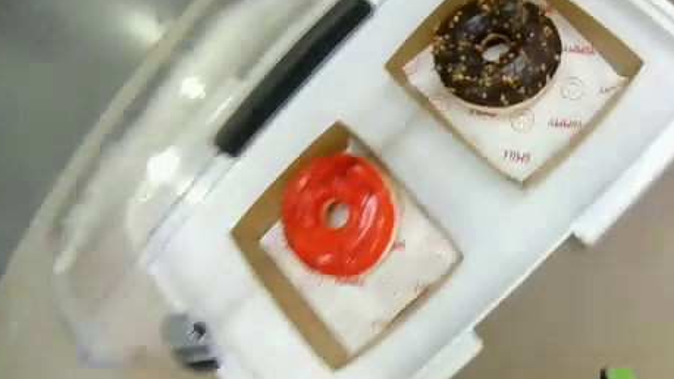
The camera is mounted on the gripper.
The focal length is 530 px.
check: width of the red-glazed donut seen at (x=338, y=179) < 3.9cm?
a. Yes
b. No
b. No
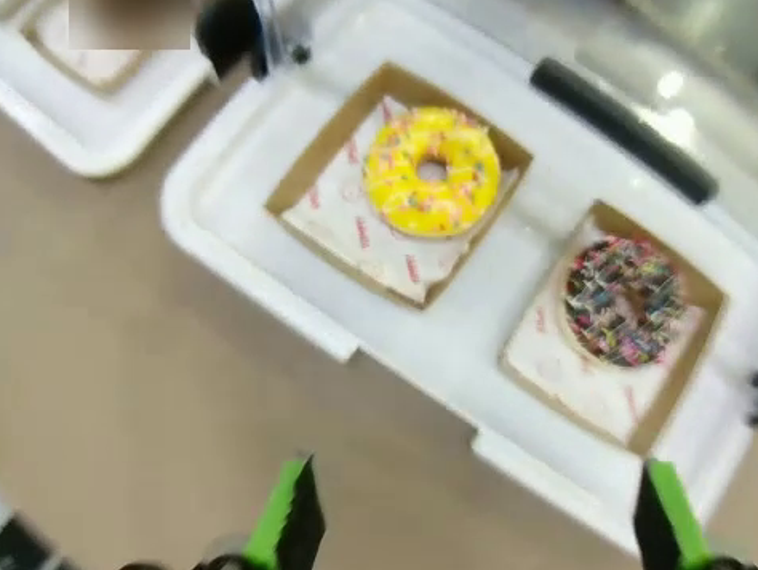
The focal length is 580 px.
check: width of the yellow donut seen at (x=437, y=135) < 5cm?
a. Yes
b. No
b. No
